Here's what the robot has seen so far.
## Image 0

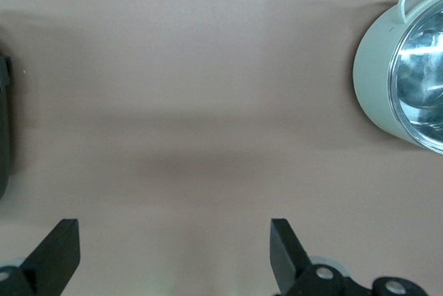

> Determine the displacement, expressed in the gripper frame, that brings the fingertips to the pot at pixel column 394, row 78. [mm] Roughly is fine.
Right by 293 mm / up by 70 mm / forward by 303 mm.
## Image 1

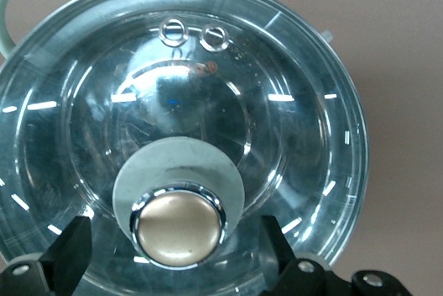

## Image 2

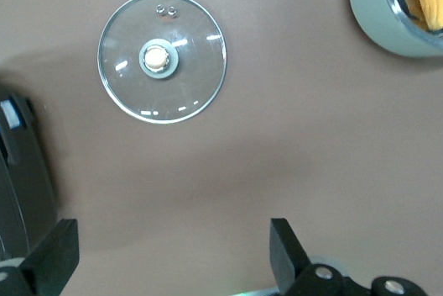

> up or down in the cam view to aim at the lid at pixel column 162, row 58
Up.
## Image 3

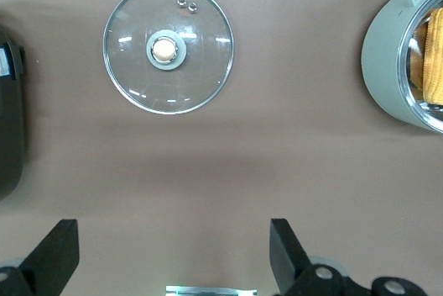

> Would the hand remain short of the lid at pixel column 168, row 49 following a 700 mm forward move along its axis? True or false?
False.
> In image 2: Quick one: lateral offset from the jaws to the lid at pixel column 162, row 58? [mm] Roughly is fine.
Left by 46 mm.
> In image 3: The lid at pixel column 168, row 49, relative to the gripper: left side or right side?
Left.
